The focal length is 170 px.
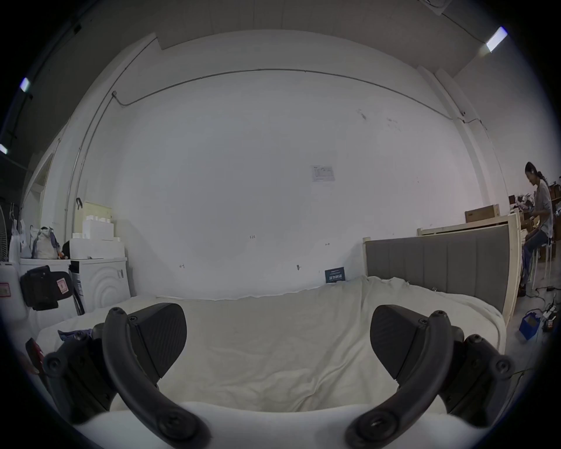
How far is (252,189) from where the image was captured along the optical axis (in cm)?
137.1

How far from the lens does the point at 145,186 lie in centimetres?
129.0

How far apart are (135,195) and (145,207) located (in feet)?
0.719

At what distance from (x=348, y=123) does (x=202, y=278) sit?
7.100 ft

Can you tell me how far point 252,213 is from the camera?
4.413ft

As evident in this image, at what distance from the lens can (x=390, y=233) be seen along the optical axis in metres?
1.434

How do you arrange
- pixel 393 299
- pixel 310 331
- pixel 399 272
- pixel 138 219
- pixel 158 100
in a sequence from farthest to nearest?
pixel 158 100
pixel 138 219
pixel 399 272
pixel 393 299
pixel 310 331

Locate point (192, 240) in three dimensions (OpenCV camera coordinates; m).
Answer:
(-0.739, 0.129, 1.272)

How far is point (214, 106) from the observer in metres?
1.460

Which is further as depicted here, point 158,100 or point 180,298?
point 158,100

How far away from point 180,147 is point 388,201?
7.229 ft

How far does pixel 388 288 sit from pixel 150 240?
190.6 cm

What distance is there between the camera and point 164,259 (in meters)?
1.223

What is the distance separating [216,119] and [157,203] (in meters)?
1.045

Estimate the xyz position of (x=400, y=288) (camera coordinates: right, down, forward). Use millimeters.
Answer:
(659, 350, 716)

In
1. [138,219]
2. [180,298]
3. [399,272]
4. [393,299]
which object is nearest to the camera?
[393,299]

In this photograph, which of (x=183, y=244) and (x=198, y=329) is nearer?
(x=198, y=329)

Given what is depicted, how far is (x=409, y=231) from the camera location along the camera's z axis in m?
1.461

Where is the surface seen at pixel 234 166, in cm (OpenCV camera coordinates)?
(-41.5, -52.0, 138.6)

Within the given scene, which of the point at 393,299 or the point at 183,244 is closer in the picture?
the point at 393,299

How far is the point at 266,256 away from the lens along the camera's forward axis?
1305mm

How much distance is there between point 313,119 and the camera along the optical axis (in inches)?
60.33

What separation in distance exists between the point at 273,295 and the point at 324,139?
5.037ft
